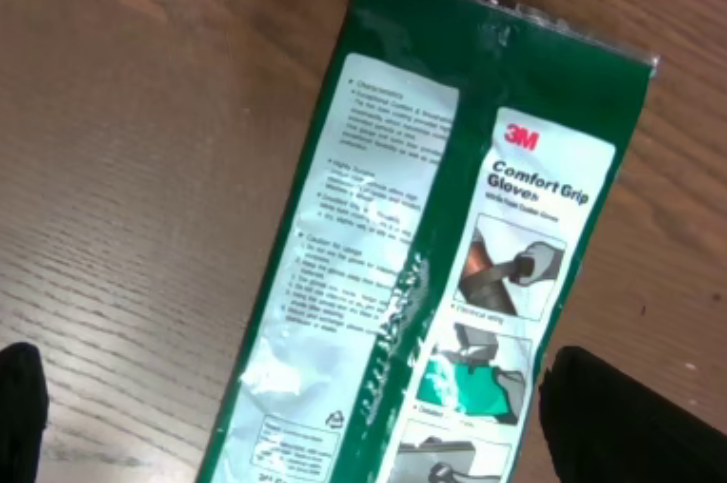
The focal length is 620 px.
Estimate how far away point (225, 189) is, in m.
0.27
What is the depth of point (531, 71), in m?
0.27
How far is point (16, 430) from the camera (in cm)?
8.8
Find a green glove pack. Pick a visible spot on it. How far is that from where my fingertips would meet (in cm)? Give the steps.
Where the fingertips would meet: pixel (284, 381), depth ~ 9.5 cm
Green glove pack: pixel (478, 111), depth ~ 26.3 cm
Ahead = object depth - fingertip depth = 26.3 - 9.5 = 16.8 cm
Right of the fingertips ~ 8.1 cm
Down from the fingertips ~ -5.6 cm
Distance = sqrt(ahead**2 + right**2 + down**2) = sqrt(16.8**2 + 8.1**2 + (-5.6)**2) = 19.5 cm
